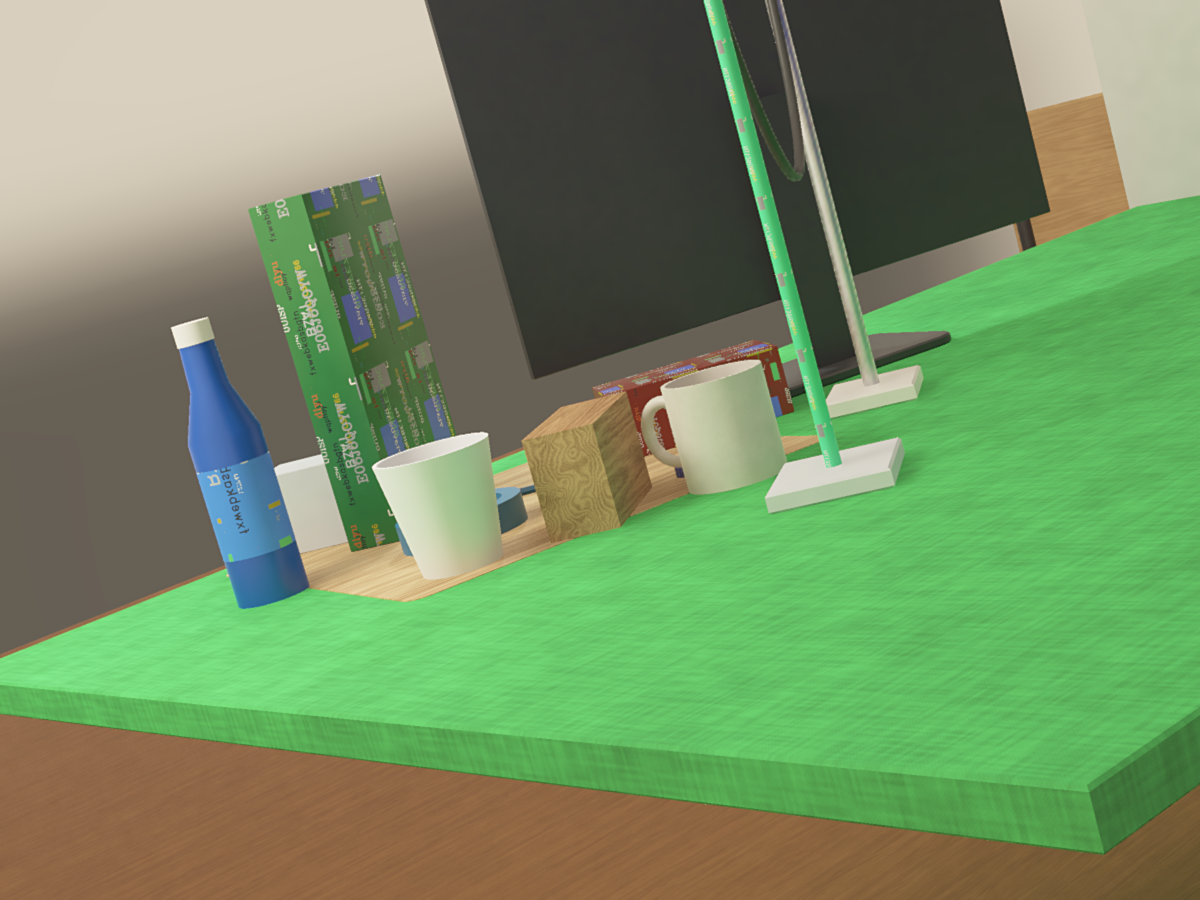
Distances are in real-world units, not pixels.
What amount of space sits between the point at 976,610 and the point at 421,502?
55.6 cm

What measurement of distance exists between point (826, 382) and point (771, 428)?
38.2 cm

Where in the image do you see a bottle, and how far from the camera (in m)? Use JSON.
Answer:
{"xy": [237, 478], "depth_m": 1.577}

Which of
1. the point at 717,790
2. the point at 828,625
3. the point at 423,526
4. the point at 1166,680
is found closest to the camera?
the point at 1166,680

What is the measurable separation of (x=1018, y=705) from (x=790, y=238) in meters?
1.125

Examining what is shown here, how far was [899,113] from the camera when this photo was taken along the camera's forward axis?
2028mm

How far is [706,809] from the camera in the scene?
302.8 centimetres

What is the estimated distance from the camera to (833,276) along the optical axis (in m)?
1.974

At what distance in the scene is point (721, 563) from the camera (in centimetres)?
130.1

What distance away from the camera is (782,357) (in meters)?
2.203

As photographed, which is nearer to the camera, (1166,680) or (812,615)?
(1166,680)

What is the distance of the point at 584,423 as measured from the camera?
150.7cm

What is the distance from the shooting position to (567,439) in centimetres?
150.1

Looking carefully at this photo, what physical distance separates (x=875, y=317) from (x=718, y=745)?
1443 mm

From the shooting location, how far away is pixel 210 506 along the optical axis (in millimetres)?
1592

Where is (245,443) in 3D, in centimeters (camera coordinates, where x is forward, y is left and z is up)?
(157.9, 28.1, 0.5)

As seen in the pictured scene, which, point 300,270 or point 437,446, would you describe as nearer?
point 437,446

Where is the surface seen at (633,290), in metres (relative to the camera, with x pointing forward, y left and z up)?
(1.919, -0.032, 0.153)

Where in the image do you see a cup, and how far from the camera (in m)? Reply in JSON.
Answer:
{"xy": [445, 504], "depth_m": 1.482}
